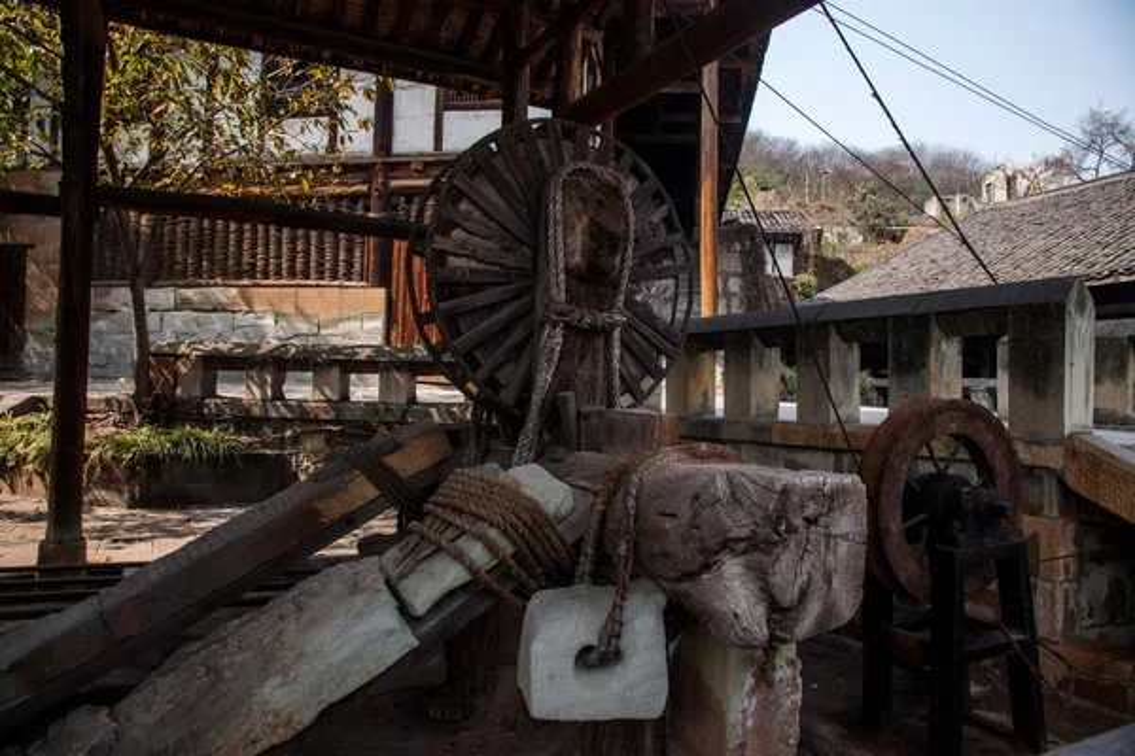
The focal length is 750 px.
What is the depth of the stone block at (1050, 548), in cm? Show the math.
Edge pixels: (1050, 517), (1050, 580)
Real size ≈ 29.1 cm
Size in pixels = 580 - 517 = 63 px
Distance = focal length × real size / size in pixels = 750 × 29.1 / 63 = 346.4 cm
